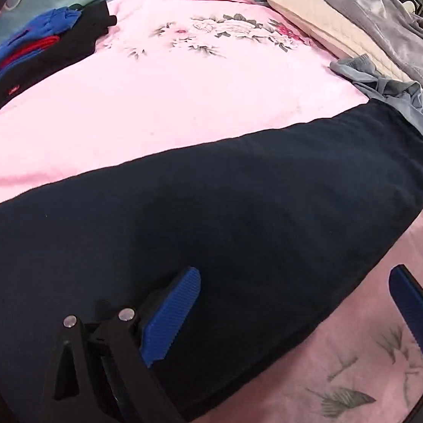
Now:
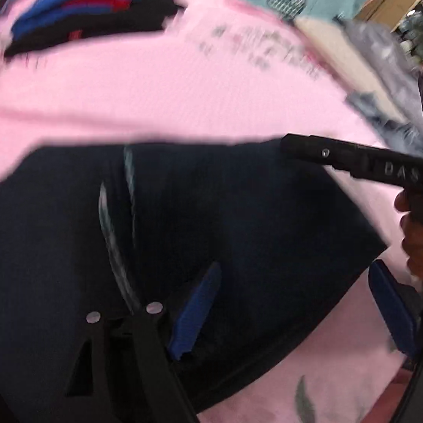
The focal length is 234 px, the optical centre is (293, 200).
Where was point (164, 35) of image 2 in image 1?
[95, 55]
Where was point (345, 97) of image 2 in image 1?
[330, 67]
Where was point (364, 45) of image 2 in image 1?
[347, 4]
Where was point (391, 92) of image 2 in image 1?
[388, 49]
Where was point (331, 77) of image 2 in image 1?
[312, 48]
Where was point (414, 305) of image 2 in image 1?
on the gripper
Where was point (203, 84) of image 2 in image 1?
[113, 99]
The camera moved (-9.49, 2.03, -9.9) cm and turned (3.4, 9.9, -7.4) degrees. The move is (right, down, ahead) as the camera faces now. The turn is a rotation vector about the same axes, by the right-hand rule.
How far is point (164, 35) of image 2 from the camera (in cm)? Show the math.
In image 1: (95, 55)
Lens distortion: too large to triangulate
Estimated depth ≈ 25.8 cm
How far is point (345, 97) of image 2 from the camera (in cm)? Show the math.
In image 1: (330, 67)
Lens distortion: too large to triangulate
Estimated depth ≈ 50.9 cm
